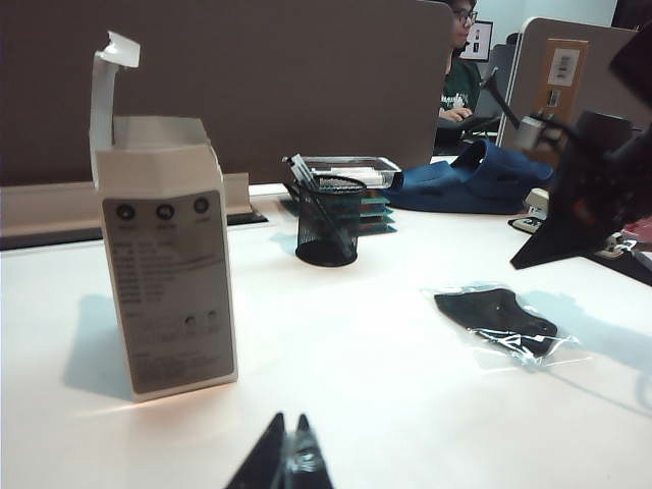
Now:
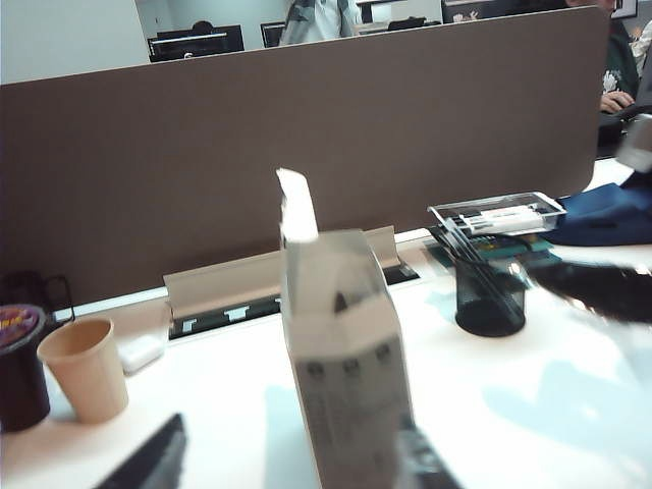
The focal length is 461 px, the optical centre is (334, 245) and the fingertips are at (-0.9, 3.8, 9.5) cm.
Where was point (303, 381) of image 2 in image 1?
[110, 225]
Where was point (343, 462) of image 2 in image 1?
[153, 322]
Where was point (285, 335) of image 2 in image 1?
[94, 170]
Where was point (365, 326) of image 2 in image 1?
[183, 171]
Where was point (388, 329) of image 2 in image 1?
[208, 183]
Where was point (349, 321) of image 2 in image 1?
[165, 159]
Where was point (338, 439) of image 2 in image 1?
[148, 296]
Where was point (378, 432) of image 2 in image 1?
[192, 292]
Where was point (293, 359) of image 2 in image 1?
[102, 198]
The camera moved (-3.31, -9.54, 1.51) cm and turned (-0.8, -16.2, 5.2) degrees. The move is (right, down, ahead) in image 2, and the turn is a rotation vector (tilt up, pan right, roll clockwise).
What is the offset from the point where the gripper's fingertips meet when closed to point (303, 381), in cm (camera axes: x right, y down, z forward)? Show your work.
Match in image 1: (110, 225)
Lens distortion: small
With the camera's turn undone = (110, 225) rotated by (0.8, 16.2, -5.2) degrees = (254, 234)
Disparity in y = 234 - 381 = -147 px
Pixels from centre = 234 - 245 = -11 px
Depth = (focal length * move down - pixels from centre * move ahead) / disparity = (461 * (-9.54) - (-11) * 1.51) / (-147) = (-4397.94 - (-16.61)) / (-147) = -4381.33 / (-147) = 29.8 cm
Right of the camera = (x - centre x) * depth / focal length = (303 - 334) * 29.8 / 461 = -2.0 cm
Down from the camera = (y - centre y) * depth / focal length = (381 - 245) * 29.8 / 461 = 8.8 cm
From the fingertips = (right, down, depth) - fingertips = (-2.0, 8.8, 29.8) - (-0.9, 3.8, 9.5) = (-1.1, 5.0, 20.3) cm
If I closed now, would that point be between the fingertips? no
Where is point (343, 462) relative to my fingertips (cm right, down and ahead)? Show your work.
Match in image 1: (153, 322)
Lens distortion: small
With the camera's turn undone = (153, 322) rotated by (0.8, 16.2, -5.2) degrees = (299, 320)
Disparity in y = 320 - 462 = -142 px
Pixels from centre = 320 - 245 = 75 px
Depth = (focal length * move down - pixels from centre * move ahead) / disparity = (461 * (-9.54) - 75 * 1.51) / (-142) = (-4397.94 - 113.25) / (-142) = -4511.19 / (-142) = 31.8 cm
Right of the camera ≈ 0.6 cm
Down from the camera ≈ 14.8 cm
From the fingertips = (right, down, depth) - fingertips = (0.6, 14.8, 31.8) - (-0.9, 3.8, 9.5) = (1.5, 11.0, 22.3) cm
If I closed now, would that point be between the fingertips? no
